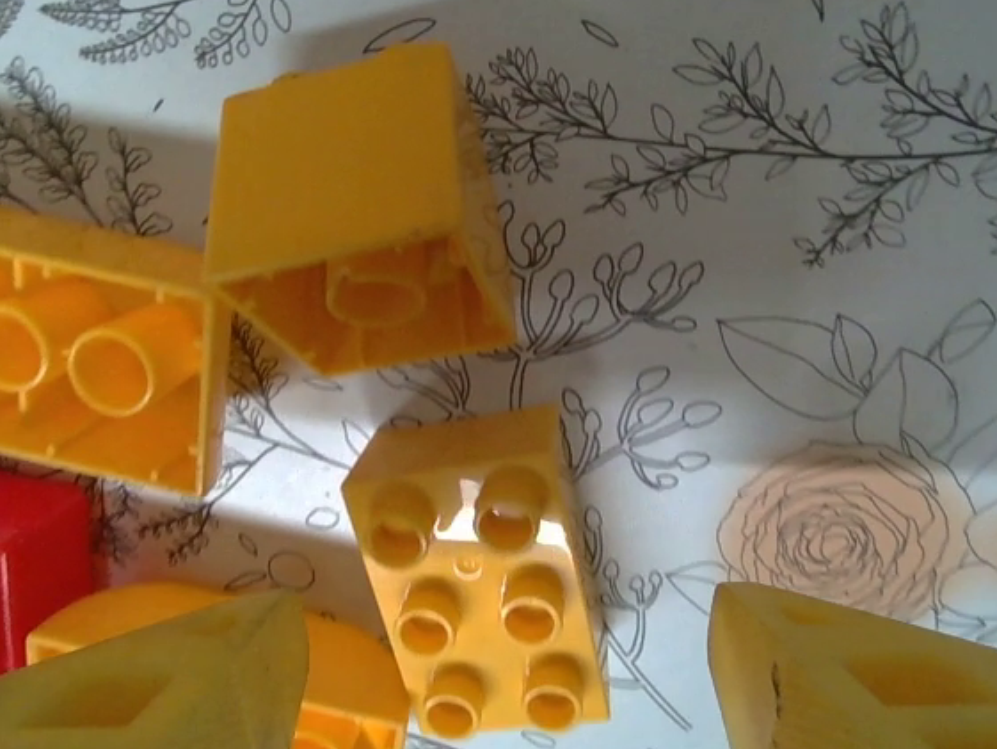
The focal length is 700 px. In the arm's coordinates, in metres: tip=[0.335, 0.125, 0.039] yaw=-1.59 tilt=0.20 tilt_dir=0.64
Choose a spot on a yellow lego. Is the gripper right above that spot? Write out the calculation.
Yellow lego: pixel (475, 573)
Spot straight below the gripper: (513, 586)
Offset right in the picture ≈ -0.006 m
Offset up in the picture ≈ 0.001 m
Picture right, in the arm's axes = (cos(yaw), sin(yaw)) = (cos(-1.59), sin(-1.59)) = (-0.019, -1.000)
Picture up, in the arm's axes = (-sin(yaw), cos(yaw)) = (1.000, -0.019)
Move = offset right × picture right + offset up × picture up = -0.006 × (-0.019, -1.000) + 0.001 × (1.000, -0.019) = (0.001, 0.006) m
New position = tip + move = (0.335, 0.125) + (0.001, 0.006) = (0.336, 0.131) m
Length of the move = √(0.001² + 0.006²) = 0.006 m
Lined up (within 0.02 m)? 0.006 < 0.02, so yes
